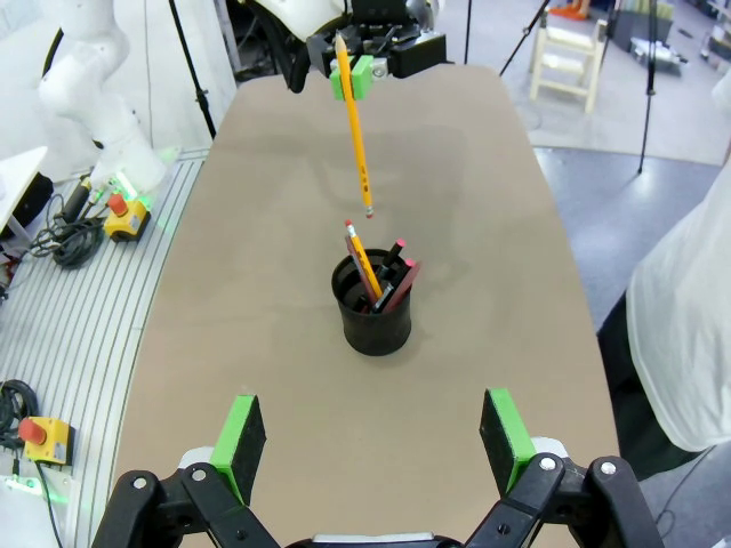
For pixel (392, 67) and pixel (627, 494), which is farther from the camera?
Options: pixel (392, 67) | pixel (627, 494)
pixel (392, 67)
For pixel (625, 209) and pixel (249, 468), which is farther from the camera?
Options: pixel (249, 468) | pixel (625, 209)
pixel (625, 209)
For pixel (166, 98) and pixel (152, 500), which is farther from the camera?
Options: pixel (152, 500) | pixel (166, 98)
pixel (166, 98)
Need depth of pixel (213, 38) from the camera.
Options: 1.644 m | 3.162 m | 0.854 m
1.644 m
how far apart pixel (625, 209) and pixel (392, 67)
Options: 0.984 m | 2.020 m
2.020 m
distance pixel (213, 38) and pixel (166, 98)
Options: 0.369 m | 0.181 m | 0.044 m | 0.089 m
0.369 m
